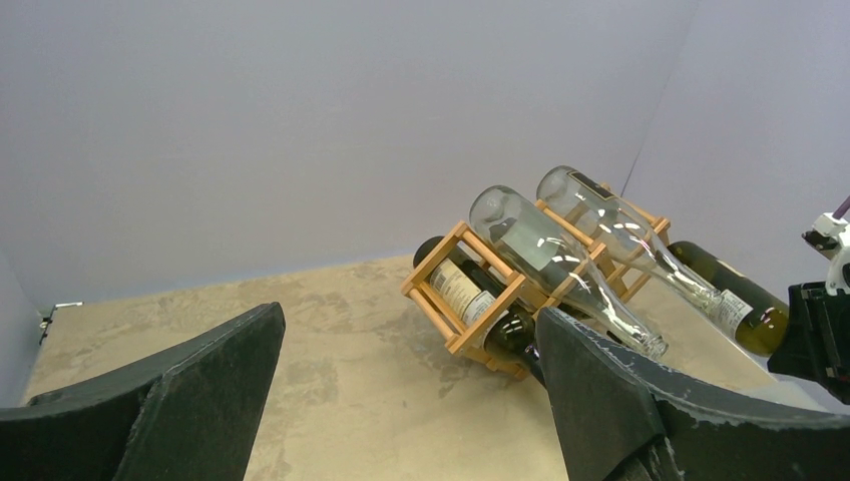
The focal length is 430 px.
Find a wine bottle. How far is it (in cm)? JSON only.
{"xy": [529, 241], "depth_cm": 55.8}
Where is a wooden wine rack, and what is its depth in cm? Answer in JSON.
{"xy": [461, 336], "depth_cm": 51.1}
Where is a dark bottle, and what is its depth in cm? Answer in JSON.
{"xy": [467, 288], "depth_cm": 56.5}
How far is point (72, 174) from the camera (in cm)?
60.4
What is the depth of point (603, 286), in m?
0.52
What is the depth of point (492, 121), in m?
0.81
